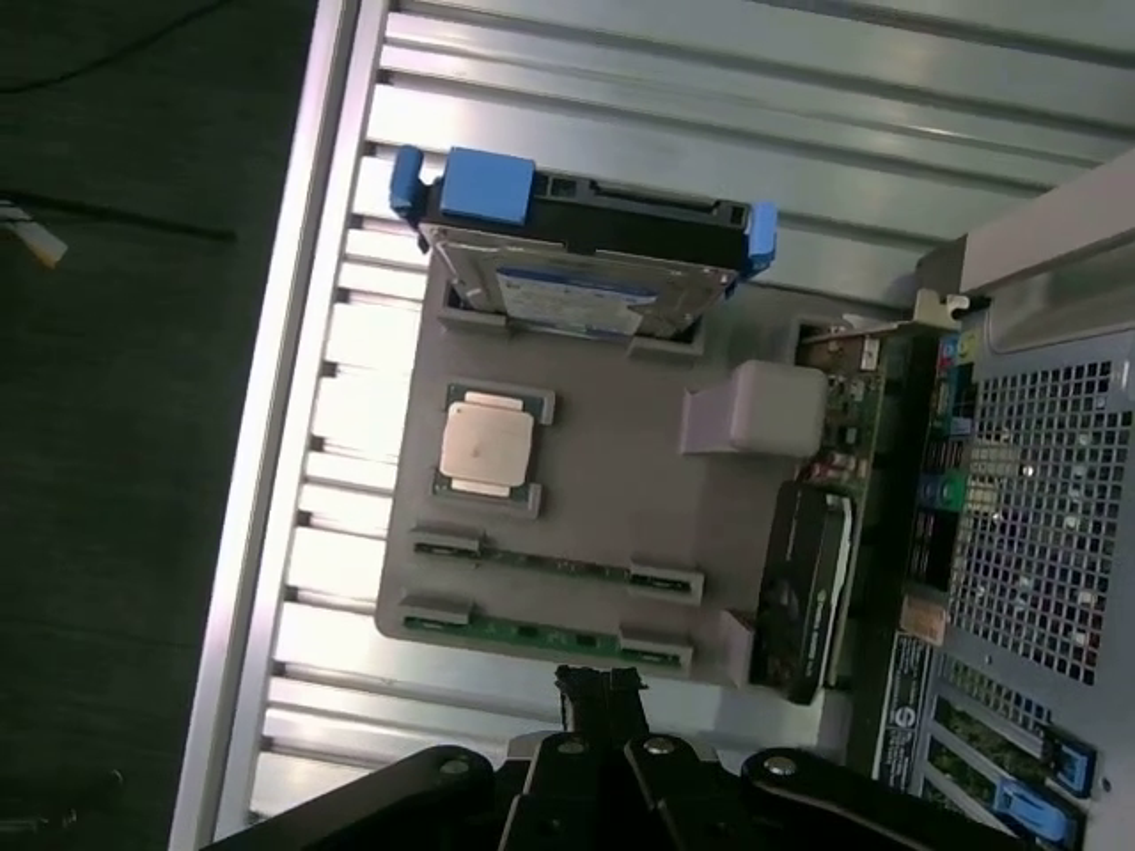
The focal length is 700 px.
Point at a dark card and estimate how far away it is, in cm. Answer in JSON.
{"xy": [806, 587], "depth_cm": 29.3}
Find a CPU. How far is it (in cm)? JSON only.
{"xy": [488, 442], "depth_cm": 34.6}
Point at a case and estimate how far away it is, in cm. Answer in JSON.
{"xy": [1045, 534], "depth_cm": 26.1}
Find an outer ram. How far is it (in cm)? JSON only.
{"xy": [532, 632], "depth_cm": 34.8}
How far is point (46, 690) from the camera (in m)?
1.201
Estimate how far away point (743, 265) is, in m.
0.215
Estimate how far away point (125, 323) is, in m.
1.227
